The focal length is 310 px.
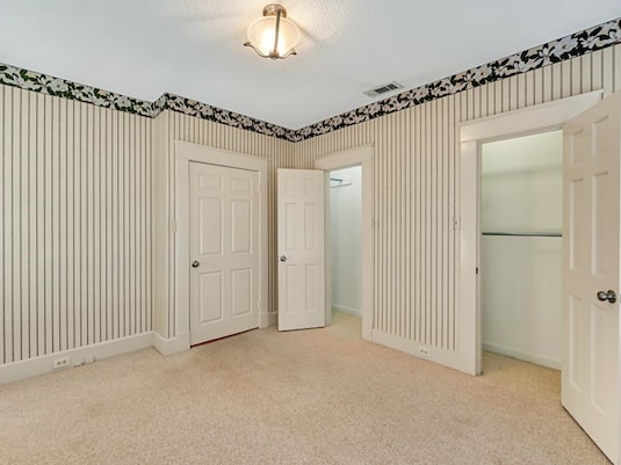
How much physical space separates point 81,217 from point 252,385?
2266 millimetres

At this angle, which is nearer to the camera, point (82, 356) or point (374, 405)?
point (374, 405)

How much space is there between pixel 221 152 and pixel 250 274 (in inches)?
60.2

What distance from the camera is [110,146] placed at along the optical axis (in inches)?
121

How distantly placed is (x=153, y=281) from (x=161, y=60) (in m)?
2.21

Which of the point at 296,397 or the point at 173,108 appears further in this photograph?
the point at 173,108

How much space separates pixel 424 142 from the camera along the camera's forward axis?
3.05m

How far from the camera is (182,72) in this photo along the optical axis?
8.80 ft

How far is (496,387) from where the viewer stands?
2.51m

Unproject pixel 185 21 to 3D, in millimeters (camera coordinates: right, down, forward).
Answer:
(-832, -1396, 2006)

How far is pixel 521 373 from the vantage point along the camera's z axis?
277cm

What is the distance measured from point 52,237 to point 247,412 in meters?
2.36

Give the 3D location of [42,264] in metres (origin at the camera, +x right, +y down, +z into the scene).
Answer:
(-2.42, 0.29, 2.69)

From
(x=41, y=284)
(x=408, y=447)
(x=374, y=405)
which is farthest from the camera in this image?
(x=41, y=284)

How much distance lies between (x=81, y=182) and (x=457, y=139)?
3.55 metres

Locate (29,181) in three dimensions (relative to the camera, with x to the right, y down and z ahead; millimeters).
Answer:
(-2472, -450, 2616)

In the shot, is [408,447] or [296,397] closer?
[408,447]

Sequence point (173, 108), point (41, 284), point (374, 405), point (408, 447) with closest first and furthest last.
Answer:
point (408, 447), point (374, 405), point (41, 284), point (173, 108)

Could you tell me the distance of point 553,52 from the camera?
235 cm

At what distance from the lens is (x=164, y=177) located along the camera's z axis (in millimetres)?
3180

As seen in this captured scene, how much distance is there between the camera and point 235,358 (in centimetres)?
300

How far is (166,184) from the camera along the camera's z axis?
124 inches

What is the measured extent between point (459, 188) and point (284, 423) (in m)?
2.36
